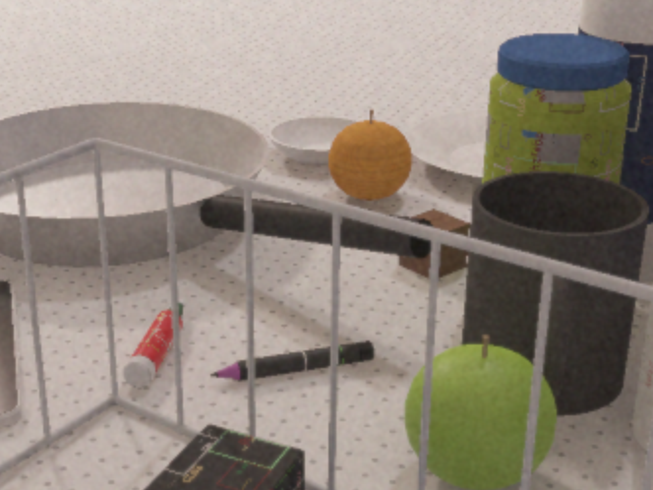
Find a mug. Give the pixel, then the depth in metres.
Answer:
[516,290], 0.566 metres

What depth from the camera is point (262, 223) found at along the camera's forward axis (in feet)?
2.274

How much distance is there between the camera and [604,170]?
0.643 meters

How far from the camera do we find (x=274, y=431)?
0.568m

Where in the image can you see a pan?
(130, 185)

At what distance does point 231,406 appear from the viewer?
1.929 feet

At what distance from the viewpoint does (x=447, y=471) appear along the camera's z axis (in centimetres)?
50.7
